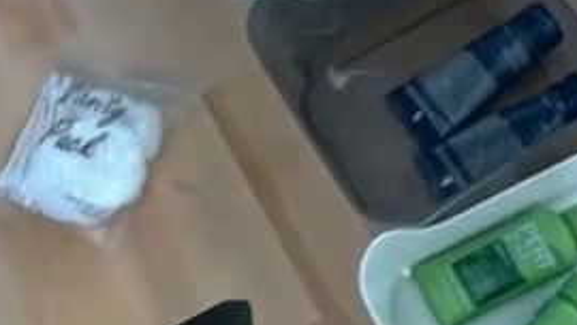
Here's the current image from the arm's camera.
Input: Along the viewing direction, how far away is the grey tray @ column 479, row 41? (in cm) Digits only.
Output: 38.8
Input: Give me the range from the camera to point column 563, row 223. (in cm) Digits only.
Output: 33.6
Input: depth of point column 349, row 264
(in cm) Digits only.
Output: 37.9
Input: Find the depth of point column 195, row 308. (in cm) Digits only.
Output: 38.6
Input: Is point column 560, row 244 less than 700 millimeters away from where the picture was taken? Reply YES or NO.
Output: YES
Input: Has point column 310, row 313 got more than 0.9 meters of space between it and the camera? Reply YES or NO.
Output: NO
